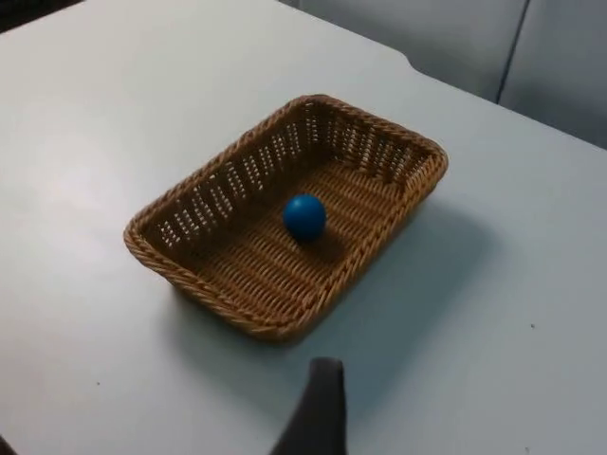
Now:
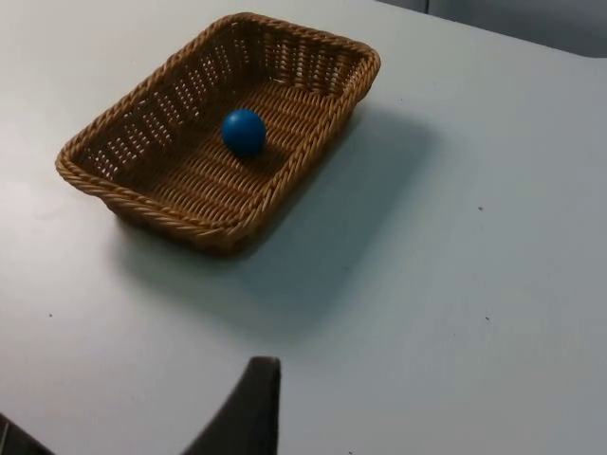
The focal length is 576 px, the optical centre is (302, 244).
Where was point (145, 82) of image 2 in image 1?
[217, 158]
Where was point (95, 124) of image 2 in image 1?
[166, 196]
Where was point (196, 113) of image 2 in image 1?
[260, 187]
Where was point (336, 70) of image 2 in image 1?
[402, 161]
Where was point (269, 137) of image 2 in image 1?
[328, 221]
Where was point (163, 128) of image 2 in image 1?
[227, 201]
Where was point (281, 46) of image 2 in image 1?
[351, 131]
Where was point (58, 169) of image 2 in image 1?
[125, 240]
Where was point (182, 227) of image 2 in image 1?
[236, 320]
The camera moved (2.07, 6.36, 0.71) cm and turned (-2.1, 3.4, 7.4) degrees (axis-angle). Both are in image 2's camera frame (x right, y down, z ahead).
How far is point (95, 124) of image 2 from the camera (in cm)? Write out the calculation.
Same point in image 1: (166, 196)
Lens distortion: small
Corrected for the turn = (166, 196) rotated by (2.1, -3.4, -7.4) degrees = (122, 194)
Shift in y = 194 - 124 = 70 px
Pixels from centre = 194 - 244 = -50 px
Depth = (focal length * move down - pixels from centre * move ahead) / shift = (576 * 6.36 - (-50) * 0.71) / 70 = (3663.36 - (-35.5)) / 70 = 3698.86 / 70 = 52.8 cm
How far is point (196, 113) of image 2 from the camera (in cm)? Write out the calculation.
Same point in image 1: (260, 187)
Lens distortion: small
Corrected for the turn = (260, 187) rotated by (2.1, -3.4, -7.4) degrees = (217, 173)
Shift in y = 173 - 113 = 60 px
Pixels from centre = 173 - 244 = -71 px
Depth = (focal length * move down - pixels from centre * move ahead) / shift = (576 * 6.36 - (-71) * 0.71) / 60 = (3663.36 - (-50.41)) / 60 = 3713.77 / 60 = 61.9 cm
